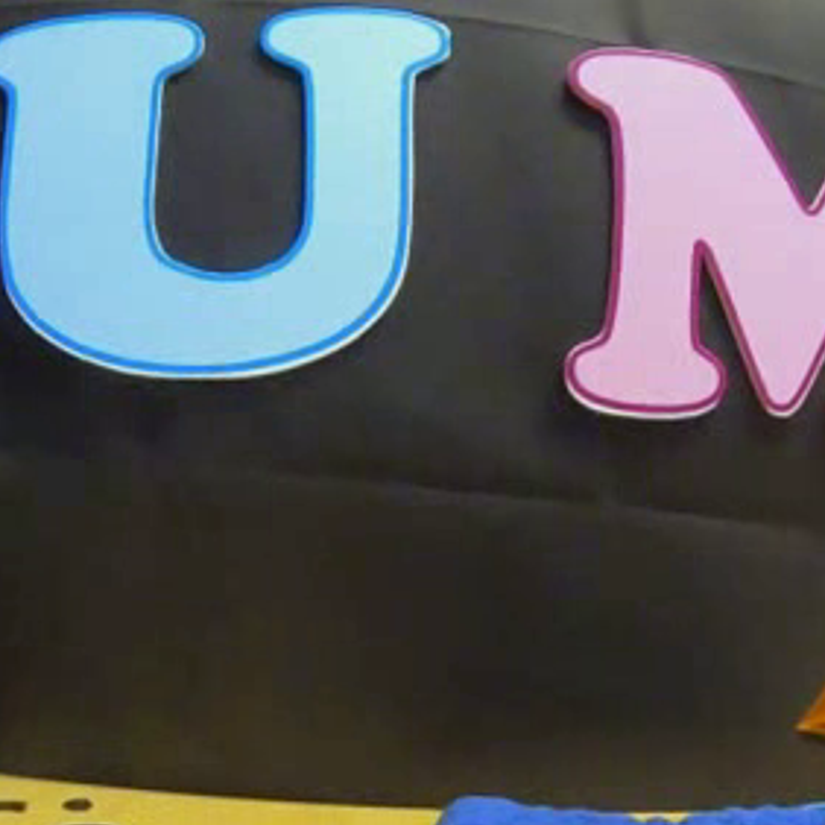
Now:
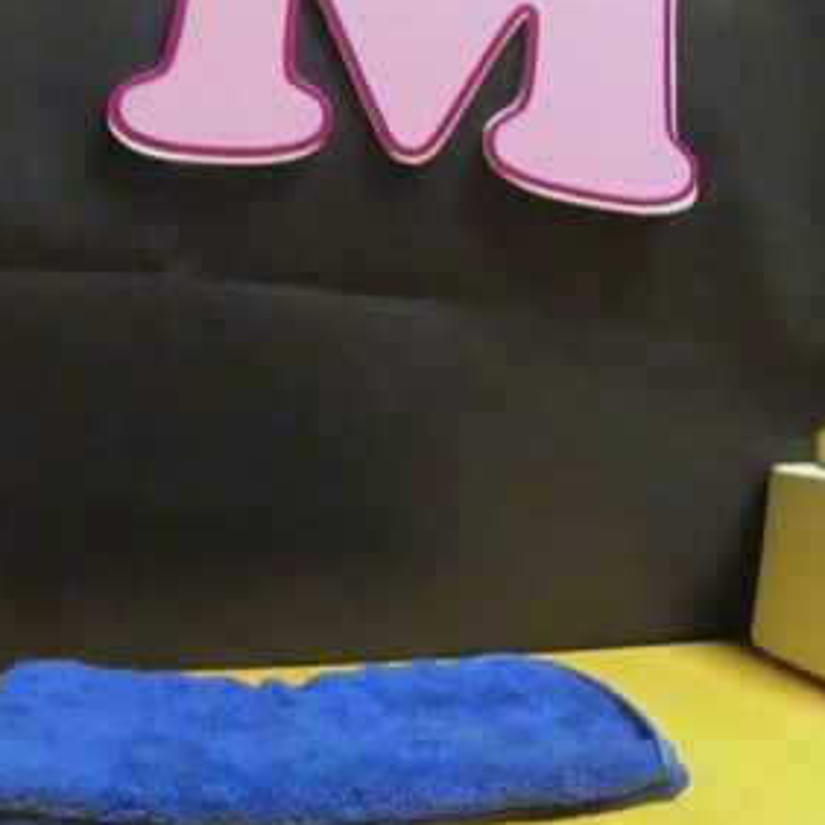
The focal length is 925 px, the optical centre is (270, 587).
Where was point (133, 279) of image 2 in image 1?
[581, 503]
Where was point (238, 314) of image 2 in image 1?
[656, 533]
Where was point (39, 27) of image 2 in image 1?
[502, 285]
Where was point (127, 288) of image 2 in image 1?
[576, 510]
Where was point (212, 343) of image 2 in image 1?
[635, 555]
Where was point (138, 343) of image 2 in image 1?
[582, 553]
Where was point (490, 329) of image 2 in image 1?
out of view
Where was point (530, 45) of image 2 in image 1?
out of view
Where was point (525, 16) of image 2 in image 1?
out of view
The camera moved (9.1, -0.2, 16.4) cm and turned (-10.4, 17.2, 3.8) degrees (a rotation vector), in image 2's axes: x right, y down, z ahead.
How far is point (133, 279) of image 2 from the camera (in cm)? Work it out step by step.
In image 1: (581, 503)
Lens distortion: too large to triangulate
Depth ≈ 46.8 cm
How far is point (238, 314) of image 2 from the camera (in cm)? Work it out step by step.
In image 1: (656, 533)
Lens distortion: too large to triangulate
Depth ≈ 49.0 cm
